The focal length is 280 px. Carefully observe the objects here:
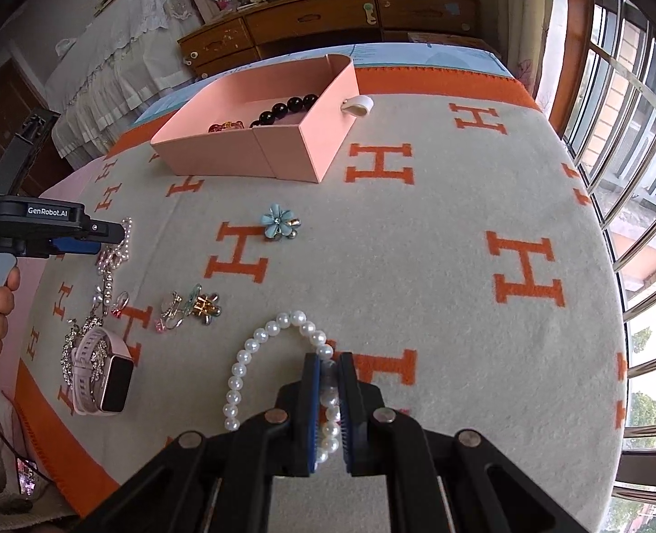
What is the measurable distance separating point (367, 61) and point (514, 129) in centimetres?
21.0

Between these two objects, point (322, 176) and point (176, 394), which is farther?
point (322, 176)

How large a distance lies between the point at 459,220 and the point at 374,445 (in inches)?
5.13

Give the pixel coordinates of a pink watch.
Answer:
(99, 376)

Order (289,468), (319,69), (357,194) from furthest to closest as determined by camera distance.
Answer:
(319,69) > (357,194) > (289,468)

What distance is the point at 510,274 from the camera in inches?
4.99

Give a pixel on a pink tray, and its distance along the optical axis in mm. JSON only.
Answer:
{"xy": [281, 152], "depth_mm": 169}

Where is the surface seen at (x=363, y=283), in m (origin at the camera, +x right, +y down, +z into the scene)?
(0.018, 0.009, 0.143)

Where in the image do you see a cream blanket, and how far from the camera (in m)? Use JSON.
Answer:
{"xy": [418, 257], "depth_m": 0.143}

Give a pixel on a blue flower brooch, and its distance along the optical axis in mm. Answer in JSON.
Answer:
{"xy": [281, 223], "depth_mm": 161}

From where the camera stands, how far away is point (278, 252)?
0.165 metres

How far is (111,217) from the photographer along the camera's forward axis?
0.816 feet

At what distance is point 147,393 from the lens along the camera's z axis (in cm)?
13.8

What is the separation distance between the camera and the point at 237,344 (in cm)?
14.2

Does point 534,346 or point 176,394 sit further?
point 176,394

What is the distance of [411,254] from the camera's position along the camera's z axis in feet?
0.476

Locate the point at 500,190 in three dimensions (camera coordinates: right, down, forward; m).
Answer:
(0.113, -0.052, 0.153)

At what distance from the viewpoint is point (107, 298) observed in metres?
0.185

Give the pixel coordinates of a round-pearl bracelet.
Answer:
(251, 345)

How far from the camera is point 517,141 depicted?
17.1 cm

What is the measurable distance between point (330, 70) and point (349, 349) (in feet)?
0.802

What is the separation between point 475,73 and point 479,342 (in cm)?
31.0
